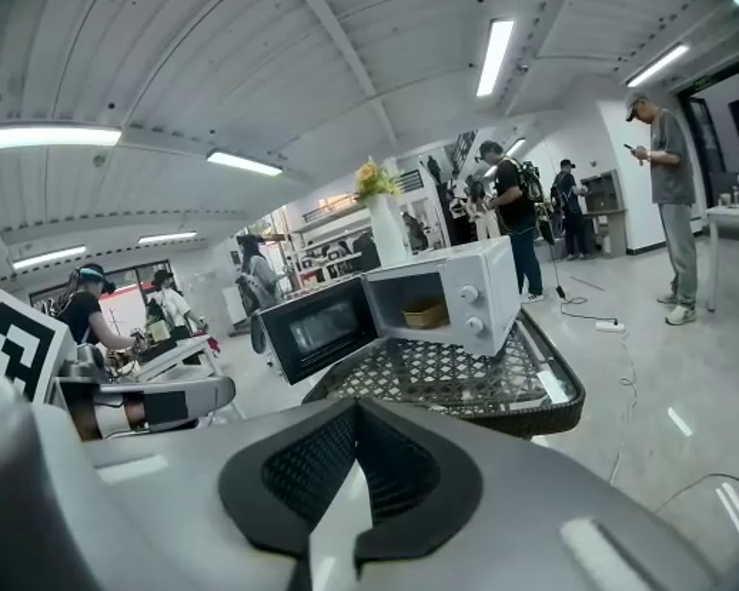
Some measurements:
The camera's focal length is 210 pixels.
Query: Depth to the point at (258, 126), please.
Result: About 202.4 cm from the camera.
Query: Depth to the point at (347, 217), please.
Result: About 413.9 cm from the camera.
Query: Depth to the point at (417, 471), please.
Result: About 6.5 cm from the camera.
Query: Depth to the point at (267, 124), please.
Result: About 206.2 cm from the camera.
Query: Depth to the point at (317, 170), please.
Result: About 382.6 cm from the camera.
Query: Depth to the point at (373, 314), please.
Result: About 75.1 cm from the camera.
